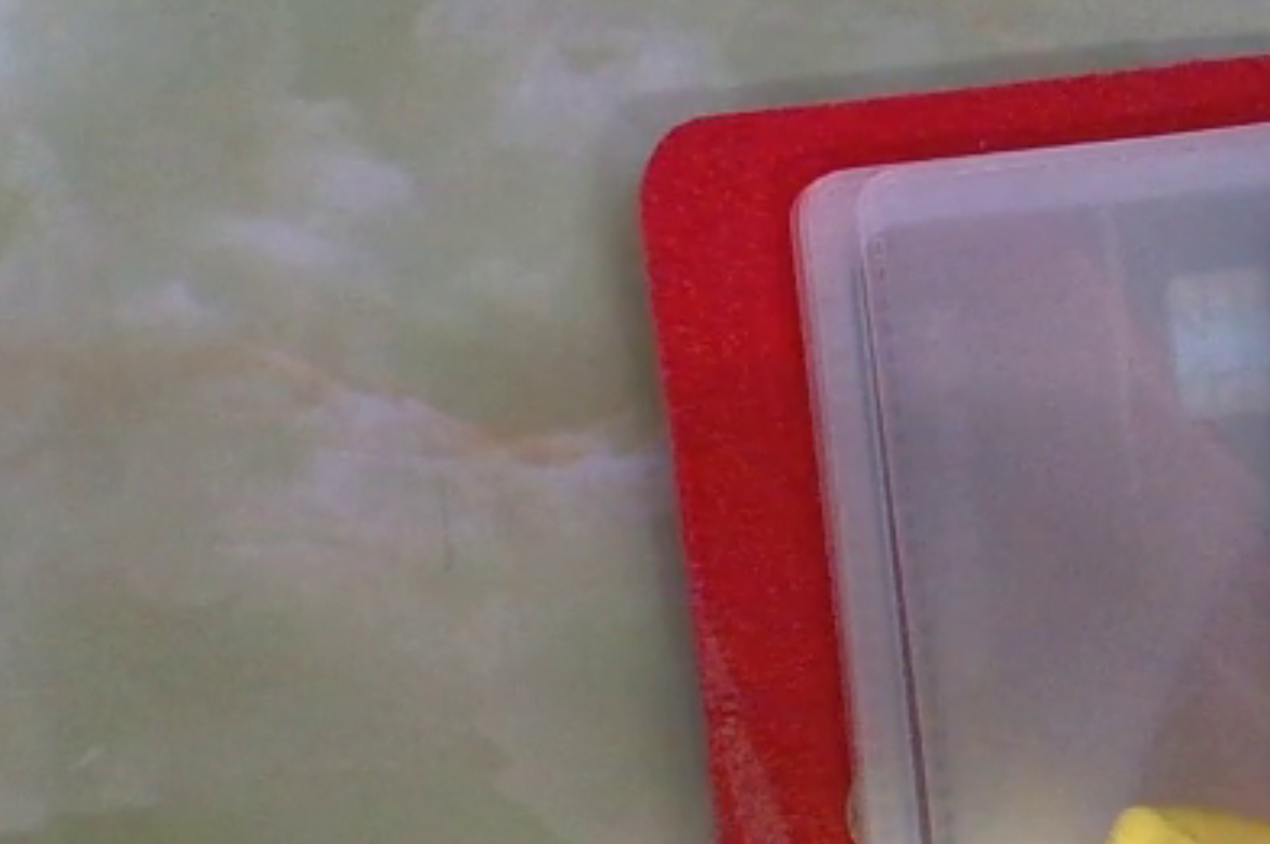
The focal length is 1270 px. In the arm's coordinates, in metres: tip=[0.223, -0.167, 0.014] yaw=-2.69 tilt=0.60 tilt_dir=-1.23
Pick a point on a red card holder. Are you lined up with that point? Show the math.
Red card holder: pixel (726, 178)
Going straight down, the gripper lands at: (462, 780)
Error right in the image ≈ 0.020 m
Error up in the image ≈ 0.048 m
Image right, in the arm's axes = (cos(yaw), sin(yaw)) = (cos(-2.69), sin(-2.69)) = (-0.900, -0.436)
Image up, in the arm's axes = (-sin(yaw), cos(yaw)) = (0.436, -0.900)
Move = error right × image right + error up × image up = 0.020 × (-0.900, -0.436) + 0.048 × (0.436, -0.900) = (0.003, -0.052) m
New position = tip + move = (0.223, -0.167) + (0.003, -0.052) = (0.226, -0.219) m
Distance to move = √(0.003² + (-0.052)²) = 0.052 m
Lined up (within 0.02 m)? 0.052 ≥ 0.02, so no
